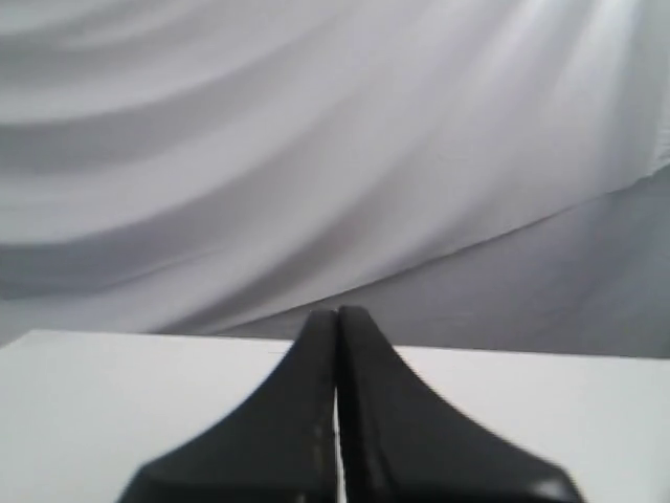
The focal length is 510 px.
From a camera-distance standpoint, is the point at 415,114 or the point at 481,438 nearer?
the point at 481,438

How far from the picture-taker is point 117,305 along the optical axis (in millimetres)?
1214

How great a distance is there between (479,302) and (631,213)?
0.367 metres

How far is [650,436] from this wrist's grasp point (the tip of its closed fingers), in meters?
0.546

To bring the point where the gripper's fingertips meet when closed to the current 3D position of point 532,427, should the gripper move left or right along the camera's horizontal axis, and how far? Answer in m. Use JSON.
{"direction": "right", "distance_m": 0.205}

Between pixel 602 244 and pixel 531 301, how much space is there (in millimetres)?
193

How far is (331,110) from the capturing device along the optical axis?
106.2cm

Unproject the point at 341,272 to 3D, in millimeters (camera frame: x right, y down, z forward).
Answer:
(20, 101, 1166)

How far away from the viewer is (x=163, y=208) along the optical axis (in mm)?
1143

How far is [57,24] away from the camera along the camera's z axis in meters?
1.038

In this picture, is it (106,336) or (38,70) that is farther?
(38,70)

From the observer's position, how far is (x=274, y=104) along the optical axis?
106.6cm

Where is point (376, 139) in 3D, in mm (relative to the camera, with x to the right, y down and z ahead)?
(90, -184, 1075)

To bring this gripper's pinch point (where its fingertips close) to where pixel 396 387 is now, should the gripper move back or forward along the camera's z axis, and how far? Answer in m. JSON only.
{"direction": "back", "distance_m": 0.040}

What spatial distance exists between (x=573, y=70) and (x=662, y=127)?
21.6 centimetres

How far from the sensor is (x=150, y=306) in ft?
3.964

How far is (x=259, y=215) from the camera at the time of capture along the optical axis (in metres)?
1.136

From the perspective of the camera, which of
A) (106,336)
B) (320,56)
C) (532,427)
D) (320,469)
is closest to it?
(320,469)

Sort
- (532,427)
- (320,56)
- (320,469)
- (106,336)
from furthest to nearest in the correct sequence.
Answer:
(320,56)
(106,336)
(532,427)
(320,469)

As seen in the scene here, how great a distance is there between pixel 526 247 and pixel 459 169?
0.238 meters

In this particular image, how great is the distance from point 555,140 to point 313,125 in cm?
49.7

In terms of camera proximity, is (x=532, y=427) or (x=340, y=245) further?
(x=340, y=245)

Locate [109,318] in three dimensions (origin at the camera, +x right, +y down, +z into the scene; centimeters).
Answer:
(-52.7, 21.1, 122.2)

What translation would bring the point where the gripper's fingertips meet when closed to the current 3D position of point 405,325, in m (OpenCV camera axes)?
(0.167, 0.194, 1.080)

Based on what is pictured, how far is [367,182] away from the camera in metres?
1.104

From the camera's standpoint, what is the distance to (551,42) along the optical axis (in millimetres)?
1005

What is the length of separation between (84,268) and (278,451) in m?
1.269
